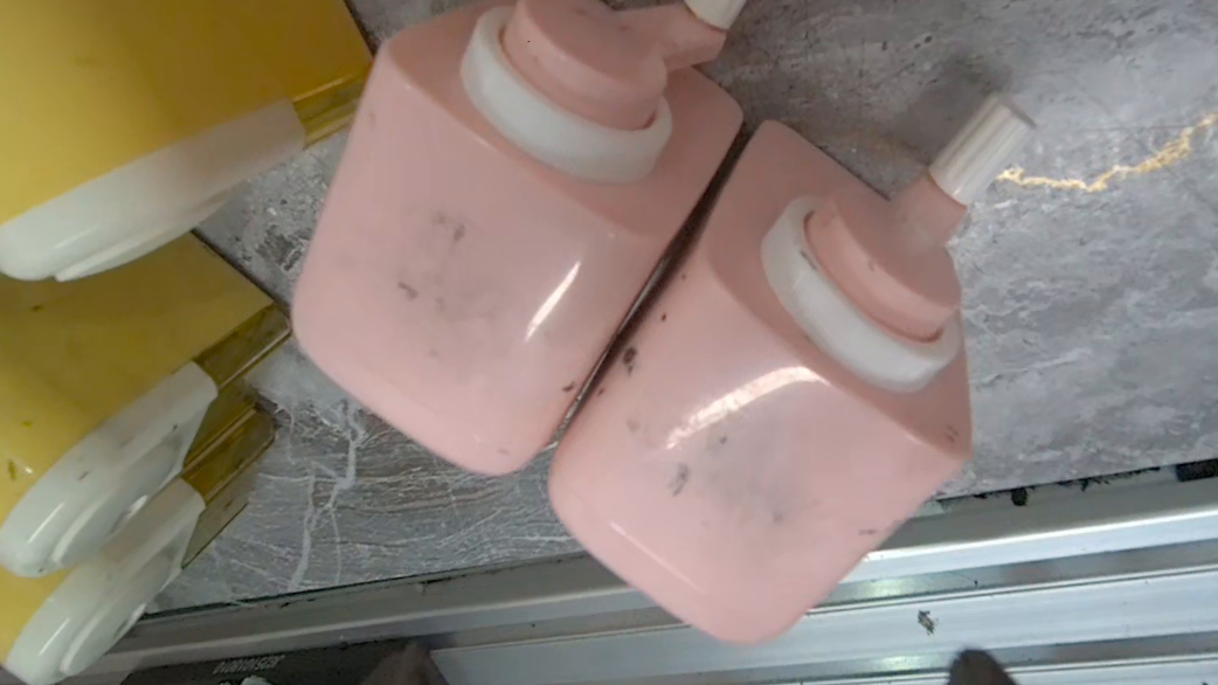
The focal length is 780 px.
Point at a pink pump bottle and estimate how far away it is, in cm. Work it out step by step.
Location: (773, 422)
Opposite edges: (684, 254), (970, 443)
Size in pixels = √((970 − 684)² + (443 − 254)²) = 343 px
True size ≈ 5.2 cm
Distance from the camera = focal length × true size / size in pixels = 780 × 5.2 / 343 = 11.8 cm
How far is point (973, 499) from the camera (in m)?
0.215
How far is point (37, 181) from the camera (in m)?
0.137
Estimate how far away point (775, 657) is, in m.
0.258
